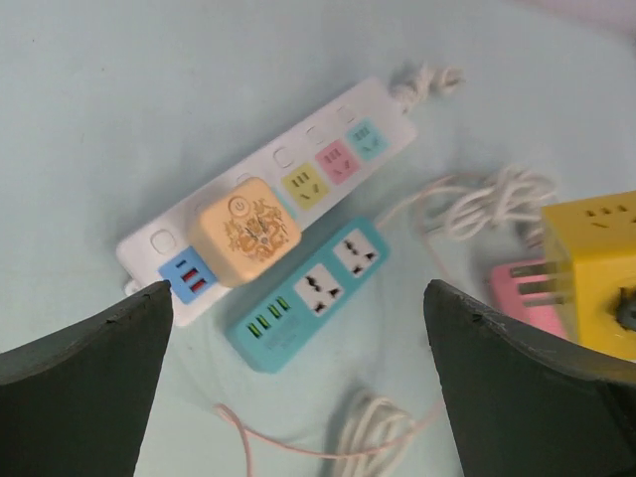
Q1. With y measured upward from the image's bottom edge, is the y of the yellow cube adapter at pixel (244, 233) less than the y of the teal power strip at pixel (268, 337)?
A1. No

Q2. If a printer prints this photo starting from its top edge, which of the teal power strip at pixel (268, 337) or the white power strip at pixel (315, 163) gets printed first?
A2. The white power strip

